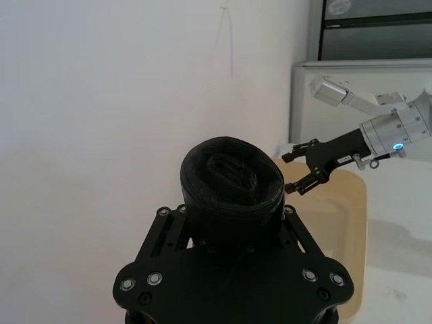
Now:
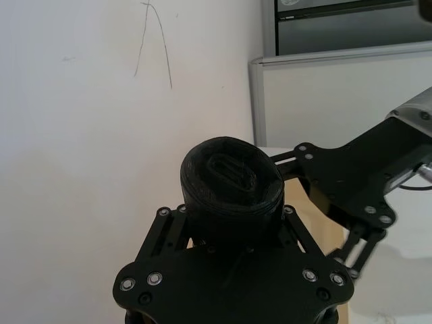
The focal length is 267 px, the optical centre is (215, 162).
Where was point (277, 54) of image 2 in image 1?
[319, 59]
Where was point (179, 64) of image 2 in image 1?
[239, 60]
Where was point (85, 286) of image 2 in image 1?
hidden
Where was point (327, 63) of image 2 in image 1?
[368, 71]
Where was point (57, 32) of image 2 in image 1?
[170, 30]
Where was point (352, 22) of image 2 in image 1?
[397, 34]
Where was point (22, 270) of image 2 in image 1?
[130, 194]
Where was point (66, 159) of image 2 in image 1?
[162, 122]
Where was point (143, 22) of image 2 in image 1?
[220, 25]
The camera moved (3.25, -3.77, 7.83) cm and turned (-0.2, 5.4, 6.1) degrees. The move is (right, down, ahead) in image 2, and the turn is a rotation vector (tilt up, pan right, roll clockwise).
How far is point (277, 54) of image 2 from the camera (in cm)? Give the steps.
Match in image 1: (319, 59)
Lens distortion: small
With the camera's turn undone = (319, 59) rotated by (0.2, -5.4, -6.1) degrees = (280, 52)
Disparity in x = 280 - 277 = 3 px, too small to triangulate
Depth ≈ 95.3 cm
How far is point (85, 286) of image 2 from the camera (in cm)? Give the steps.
Match in image 1: hidden, so can't triangulate
Depth ≈ 26.0 cm
